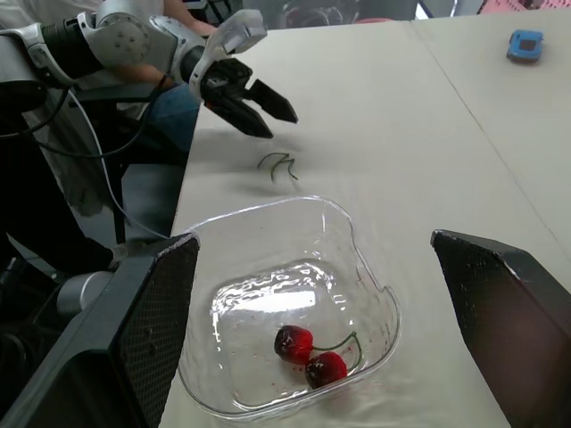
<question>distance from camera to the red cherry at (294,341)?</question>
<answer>10.6 in</answer>
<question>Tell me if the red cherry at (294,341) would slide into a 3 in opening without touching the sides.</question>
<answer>Yep</answer>
